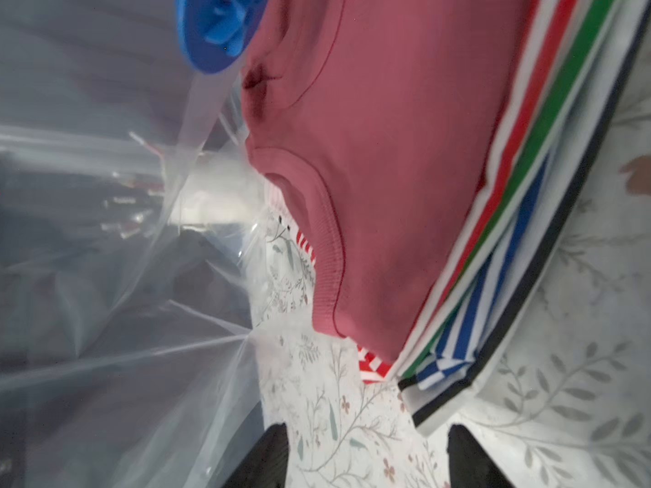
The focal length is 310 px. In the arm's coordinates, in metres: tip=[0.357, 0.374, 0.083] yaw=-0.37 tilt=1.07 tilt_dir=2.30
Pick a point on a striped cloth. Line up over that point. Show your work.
Striped cloth: at (458, 344)
Going straight down, the gripper lands at: (505, 393)
Offset right in the image ≈ -0.009 m
Offset up in the image ≈ 0.020 m
Image right, in the arm's axes = (cos(yaw), sin(yaw)) = (cos(-0.37), sin(-0.37)) = (0.932, -0.362)
Image up, in the arm's axes = (-sin(yaw), cos(yaw)) = (0.362, 0.932)
Move = offset right · image right + offset up · image up = -0.009 · (0.932, -0.362) + 0.020 · (0.362, 0.932) = (-0.001, 0.022) m
Goal = tip + move = (0.357, 0.374) + (-0.001, 0.022) = (0.356, 0.396) m
Distance to move = √((-0.001)² + 0.022²) = 0.022 m
Lined up to begin with (within 0.02 m)? 0.022 ≥ 0.02, so no
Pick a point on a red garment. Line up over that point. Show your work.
Red garment: at (376, 84)
Going straight down, the gripper lands at: (505, 393)
Offset right in the image ≈ -0.043 m
Offset up in the image ≈ 0.127 m
Image right, in the arm's axes = (cos(yaw), sin(yaw)) = (cos(-0.37), sin(-0.37)) = (0.932, -0.362)
Image up, in the arm's axes = (-sin(yaw), cos(yaw)) = (0.362, 0.932)
Move = offset right · image right + offset up · image up = -0.043 · (0.932, -0.362) + 0.127 · (0.362, 0.932) = (0.006, 0.134) m
Goal = tip + move = (0.357, 0.374) + (0.006, 0.134) = (0.363, 0.508) m
Distance to move = √(0.006² + 0.134²) = 0.134 m
Lined up to begin with (within 0.02 m)? 0.134 ≥ 0.02, so no
